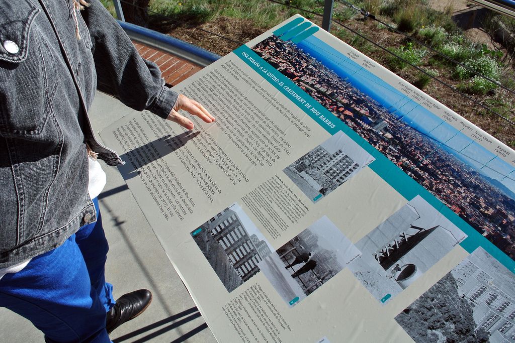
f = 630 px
[request] What depth does the camera see the metal pipe at <169, 44> at?
[reply] about 2.80 metres
[request] How far away from the viewer does the spot at <241, 126> sit?
[reply] about 1.78 metres
[request] What distance is there between the spot at <241, 126> and the spot at <482, 152>?
[reply] about 0.65 metres
